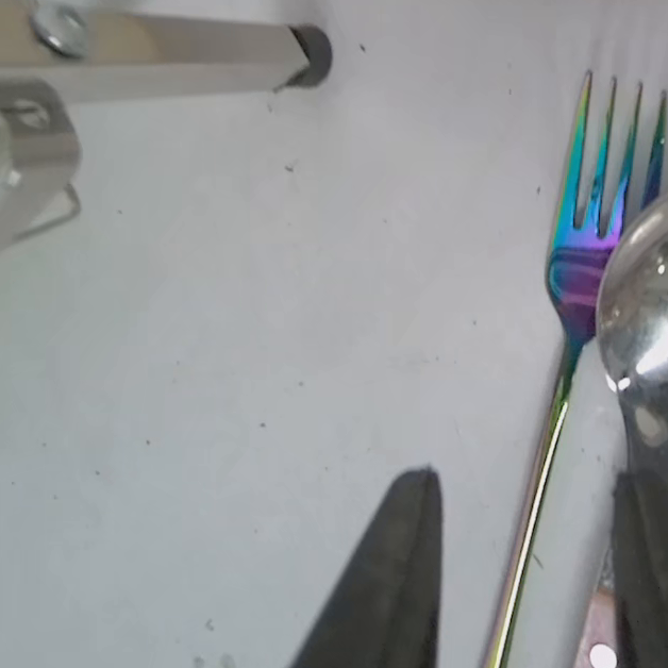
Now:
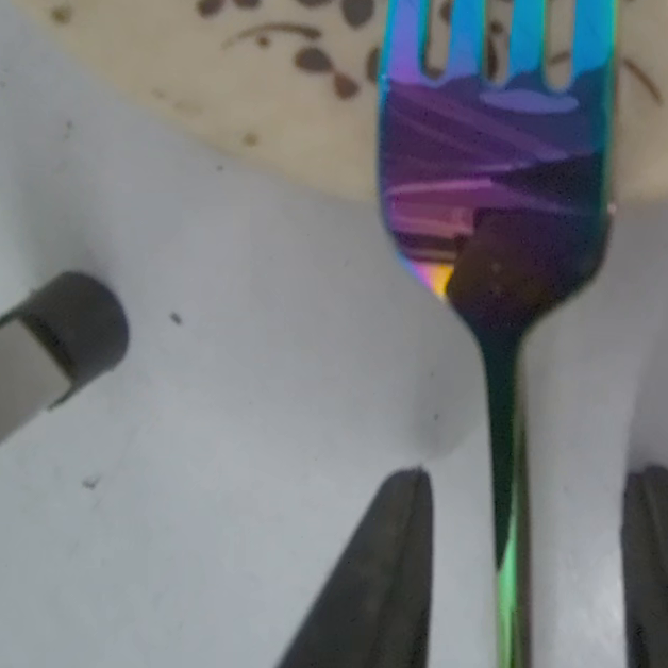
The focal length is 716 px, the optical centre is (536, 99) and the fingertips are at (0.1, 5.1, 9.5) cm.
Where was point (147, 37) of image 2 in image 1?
out of view
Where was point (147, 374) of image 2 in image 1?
[340, 88]
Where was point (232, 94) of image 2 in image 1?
out of view
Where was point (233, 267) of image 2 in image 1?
[401, 13]
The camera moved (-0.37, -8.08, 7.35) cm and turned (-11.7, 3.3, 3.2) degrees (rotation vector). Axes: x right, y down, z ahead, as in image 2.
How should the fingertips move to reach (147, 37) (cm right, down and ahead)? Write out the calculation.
Match in image 1: out of view, so can't triangulate
Depth by eye ~ 9.3 cm
Right of the camera = (x - centre x) * depth / focal length = (147 - 536) * 9.3 / 716 = -5.1 cm
Down from the camera = (y - centre y) * depth / focal length = (37 - 99) * 9.3 / 716 = -0.8 cm
Offset = (right, down, depth) - fingertips = (-5.1, -0.8, 9.3) - (0.1, 5.1, 9.5) = (-5.2, -5.9, -0.2) cm
Is that point where the fingertips would close? no
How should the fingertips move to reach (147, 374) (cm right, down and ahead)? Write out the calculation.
Match in image 1: (340, 88)
Lens distortion: small
Corrected for the turn = (340, 88) rotated by (11.7, -3.3, -3.2) degrees = (285, -50)
Disparity in y = -50 - 374 = -424 px
Pixels from centre = -50 - 99 = -149 px
Depth = (focal length * move down - pixels from centre * move ahead) / disparity = (716 * (-8.08) - (-149) * 7.35) / (-424) = (-5785.28 - (-1095.15)) / (-424) = -4690.13 / (-424) = 11.1 cm
Right of the camera ~ -6.0 cm
Down from the camera ~ 4.0 cm
Offset = (right, down, depth) - fingertips = (-6.0, 4.0, 11.1) - (0.1, 5.1, 9.5) = (-6.1, -1.1, 1.6) cm
Is that point where the fingertips would close? no
